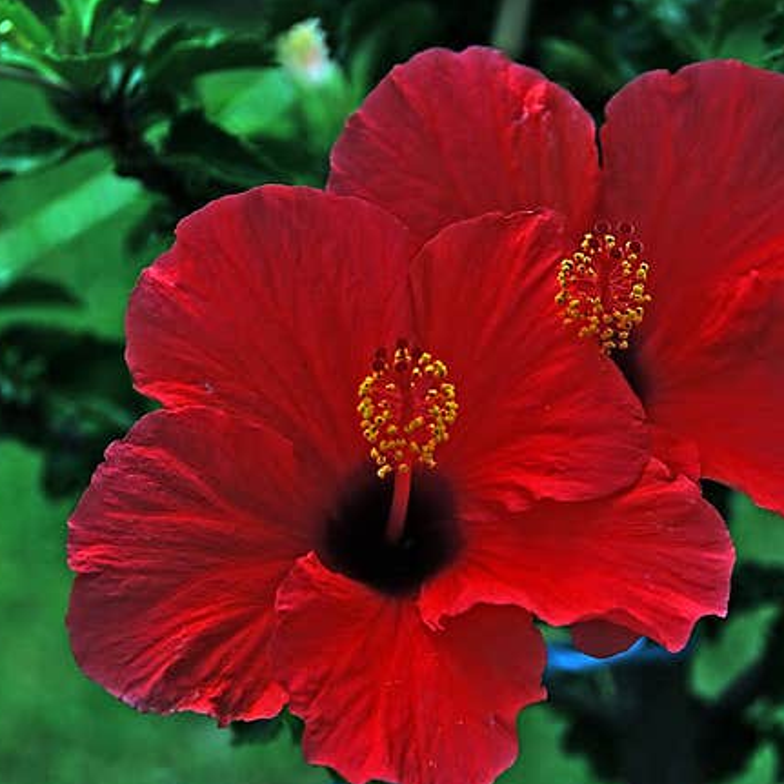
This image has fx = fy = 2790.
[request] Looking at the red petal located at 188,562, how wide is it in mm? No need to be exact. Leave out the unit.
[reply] 58
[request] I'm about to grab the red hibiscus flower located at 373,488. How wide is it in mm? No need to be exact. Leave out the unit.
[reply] 119
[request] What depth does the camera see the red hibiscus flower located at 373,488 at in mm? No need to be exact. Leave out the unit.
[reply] 574
